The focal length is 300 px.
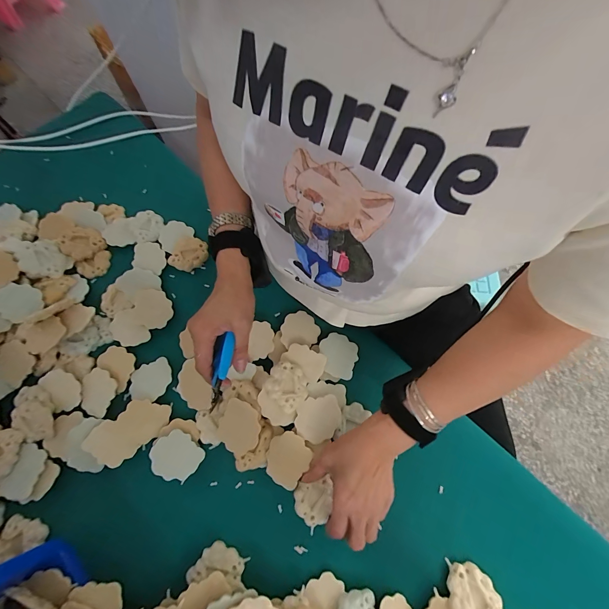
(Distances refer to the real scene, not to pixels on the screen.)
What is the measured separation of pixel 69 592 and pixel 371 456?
0.378 m

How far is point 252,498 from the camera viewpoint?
40.5 centimetres

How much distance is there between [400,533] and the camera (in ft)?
1.273

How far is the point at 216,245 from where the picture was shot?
1.168 feet

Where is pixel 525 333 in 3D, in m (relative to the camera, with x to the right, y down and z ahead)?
(0.198, 0.026, 0.272)

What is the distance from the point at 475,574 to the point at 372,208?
450mm

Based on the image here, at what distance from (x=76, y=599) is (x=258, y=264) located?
1.384ft

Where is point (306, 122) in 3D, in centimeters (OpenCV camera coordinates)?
(0.1, -10.6, 17.7)

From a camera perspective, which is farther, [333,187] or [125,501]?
[125,501]

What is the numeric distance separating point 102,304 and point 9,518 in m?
0.292

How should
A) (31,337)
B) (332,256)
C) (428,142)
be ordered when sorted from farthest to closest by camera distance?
(31,337), (332,256), (428,142)

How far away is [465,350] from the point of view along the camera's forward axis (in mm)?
320

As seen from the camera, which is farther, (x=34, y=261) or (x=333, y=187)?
(x=34, y=261)

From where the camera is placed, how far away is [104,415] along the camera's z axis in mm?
425

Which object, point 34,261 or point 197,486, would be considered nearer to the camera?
point 197,486

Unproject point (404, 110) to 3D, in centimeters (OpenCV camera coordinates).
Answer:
(4.9, -9.6, 15.0)

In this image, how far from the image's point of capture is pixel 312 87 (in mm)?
163

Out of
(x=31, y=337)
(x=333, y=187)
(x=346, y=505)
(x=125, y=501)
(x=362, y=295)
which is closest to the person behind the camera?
(x=333, y=187)

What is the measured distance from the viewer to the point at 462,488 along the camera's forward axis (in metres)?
0.399

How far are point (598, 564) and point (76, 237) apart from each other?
2.770 ft

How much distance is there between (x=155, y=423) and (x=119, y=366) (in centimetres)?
10.0

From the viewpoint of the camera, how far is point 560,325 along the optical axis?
259mm

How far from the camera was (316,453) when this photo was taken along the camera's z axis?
0.397 metres
